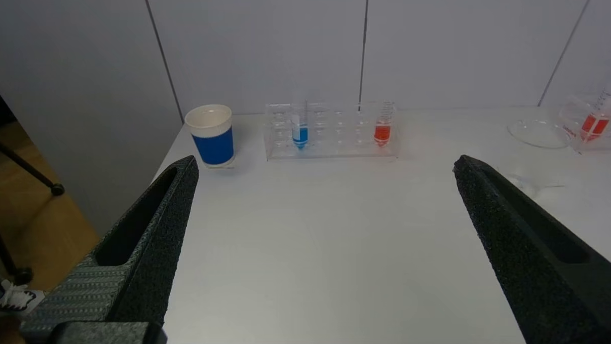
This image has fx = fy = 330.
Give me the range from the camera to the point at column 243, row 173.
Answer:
roughly 0.576 metres
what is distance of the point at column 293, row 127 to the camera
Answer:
roughly 0.592 metres
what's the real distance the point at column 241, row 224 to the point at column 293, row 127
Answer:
roughly 0.205 metres
